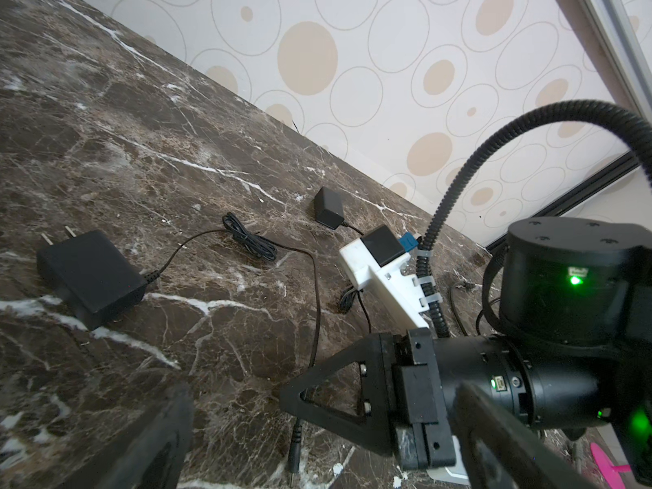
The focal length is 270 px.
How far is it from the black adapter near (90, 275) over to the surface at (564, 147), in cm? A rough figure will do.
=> 90 cm
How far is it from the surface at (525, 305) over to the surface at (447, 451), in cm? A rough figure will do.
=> 9 cm
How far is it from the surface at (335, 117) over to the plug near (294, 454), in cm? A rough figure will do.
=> 52 cm
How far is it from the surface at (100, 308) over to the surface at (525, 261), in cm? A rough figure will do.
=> 25 cm
